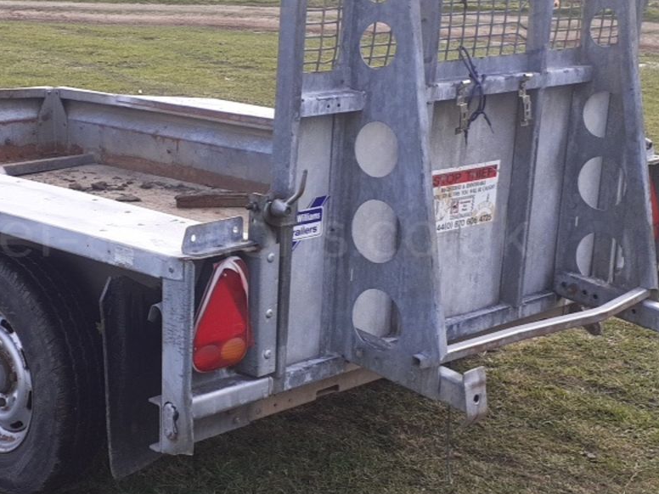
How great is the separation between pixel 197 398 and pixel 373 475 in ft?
3.44

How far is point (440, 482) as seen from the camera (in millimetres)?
3953

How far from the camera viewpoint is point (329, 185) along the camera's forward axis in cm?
341

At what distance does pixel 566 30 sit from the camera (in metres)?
4.08

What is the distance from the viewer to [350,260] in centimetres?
348

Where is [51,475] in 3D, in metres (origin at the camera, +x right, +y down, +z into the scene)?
(-0.80, 0.66, 3.42)

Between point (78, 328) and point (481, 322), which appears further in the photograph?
point (481, 322)

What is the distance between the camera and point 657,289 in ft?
13.7

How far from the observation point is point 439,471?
13.2 ft

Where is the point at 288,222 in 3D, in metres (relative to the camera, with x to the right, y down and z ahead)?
(-0.11, -0.06, 3.22)

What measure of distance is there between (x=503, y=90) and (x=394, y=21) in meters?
0.61

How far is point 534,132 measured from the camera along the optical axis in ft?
13.1

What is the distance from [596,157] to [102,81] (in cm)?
845

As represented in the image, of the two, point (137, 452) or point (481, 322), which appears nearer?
point (137, 452)

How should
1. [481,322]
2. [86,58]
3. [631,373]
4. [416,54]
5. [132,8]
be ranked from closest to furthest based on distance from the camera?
[416,54]
[481,322]
[631,373]
[86,58]
[132,8]

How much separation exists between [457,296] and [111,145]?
219cm

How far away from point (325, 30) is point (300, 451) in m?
1.51

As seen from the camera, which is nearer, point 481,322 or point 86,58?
point 481,322

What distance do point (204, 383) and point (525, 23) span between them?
1591mm

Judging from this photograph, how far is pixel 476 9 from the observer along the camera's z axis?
3697mm

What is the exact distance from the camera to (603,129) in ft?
13.6

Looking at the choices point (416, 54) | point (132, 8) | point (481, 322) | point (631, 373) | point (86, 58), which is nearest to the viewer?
point (416, 54)

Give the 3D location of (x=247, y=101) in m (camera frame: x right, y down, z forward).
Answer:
(-0.76, -1.34, 11.02)
